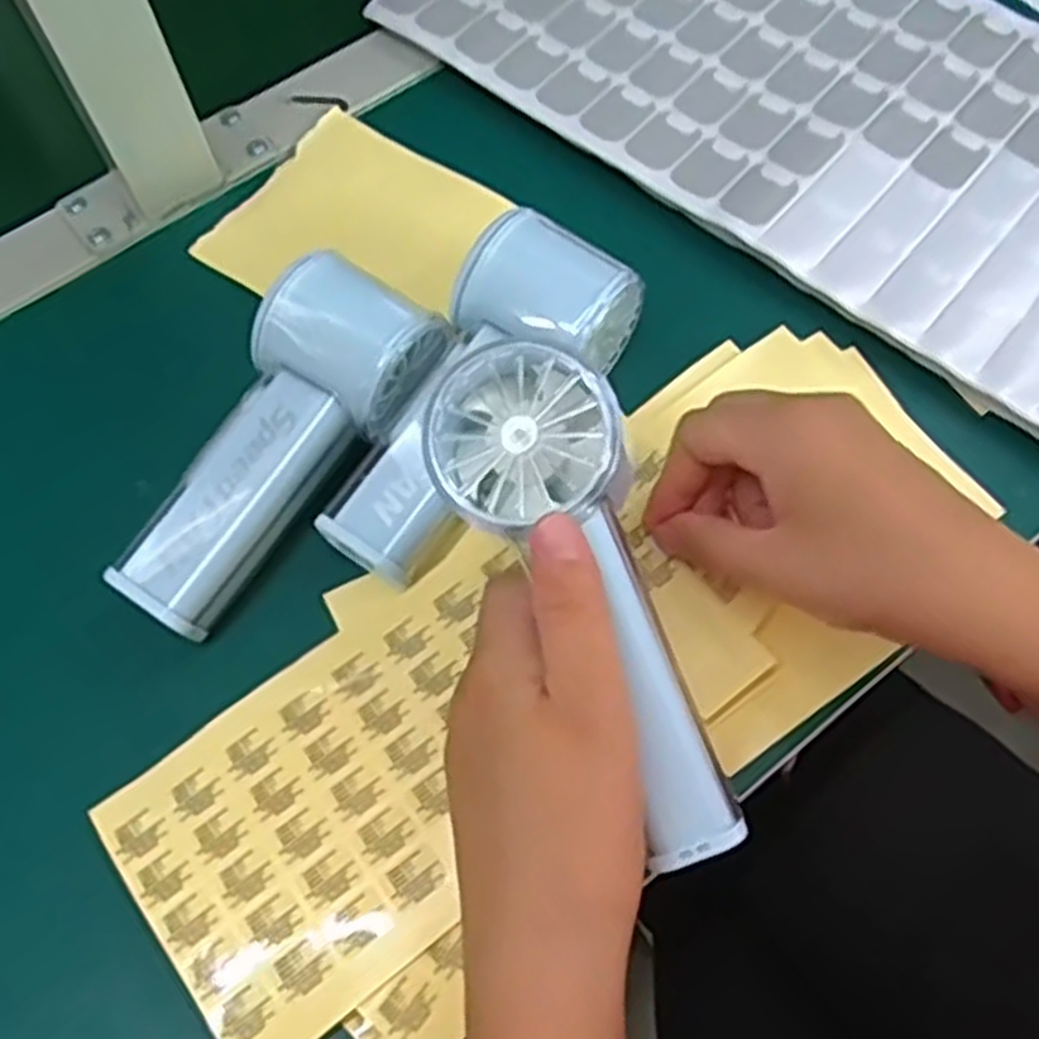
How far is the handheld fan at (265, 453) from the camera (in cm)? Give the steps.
Opposite edges: (386, 285), (144, 611)
True size ≈ 15.3 cm
Apparent size = √((386 − 144)² + (611 − 285)²) = 406 px
Focal length ≈ 960 px
Depth = focal length × true size / apparent size = 960 × 15.3 / 406 = 36.2 cm
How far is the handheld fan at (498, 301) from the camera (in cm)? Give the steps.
Opposite edges: (582, 238), (387, 578)
True size ≈ 14.8 cm
Apparent size = √((582 − 387)² + (578 − 238)²) = 392 px
Depth = focal length × true size / apparent size = 960 × 14.8 / 392 = 36.2 cm
